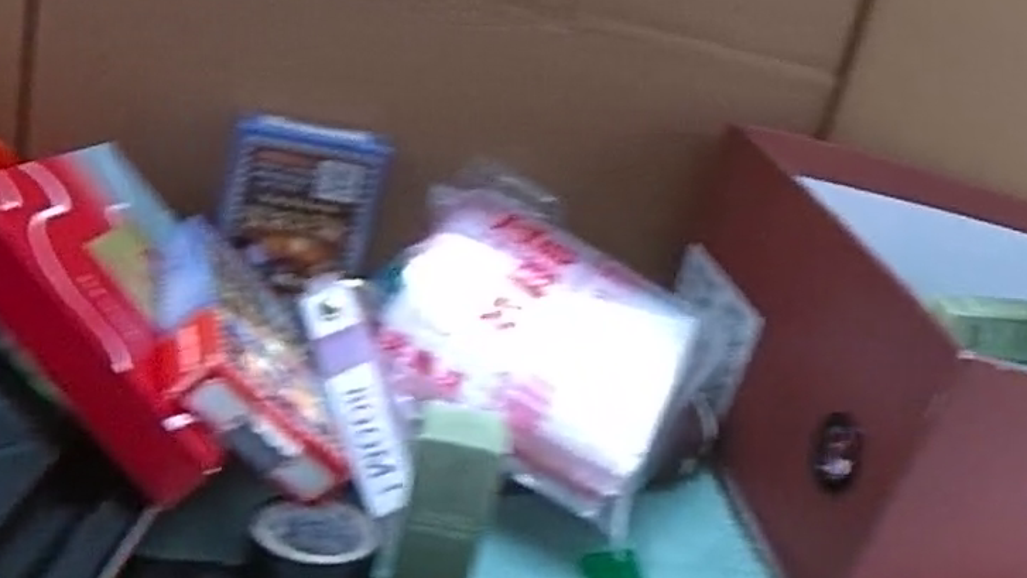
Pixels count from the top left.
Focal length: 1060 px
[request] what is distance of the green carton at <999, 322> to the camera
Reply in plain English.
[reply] The green carton at <999, 322> sits about 40.2 cm away.
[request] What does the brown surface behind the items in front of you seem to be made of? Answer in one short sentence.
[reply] It seems to be made of cardboard.
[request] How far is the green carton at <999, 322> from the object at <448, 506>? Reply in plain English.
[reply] 26.5 cm
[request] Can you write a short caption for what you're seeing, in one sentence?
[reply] A jumble of colourful boxes and packages sits against a brown cardboard-like backdrop.
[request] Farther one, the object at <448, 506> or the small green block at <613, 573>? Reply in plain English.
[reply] I think the small green block.
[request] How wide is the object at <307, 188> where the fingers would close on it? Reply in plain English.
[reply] Maybe 6.2 cm.
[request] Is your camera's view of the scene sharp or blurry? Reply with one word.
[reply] Blurry
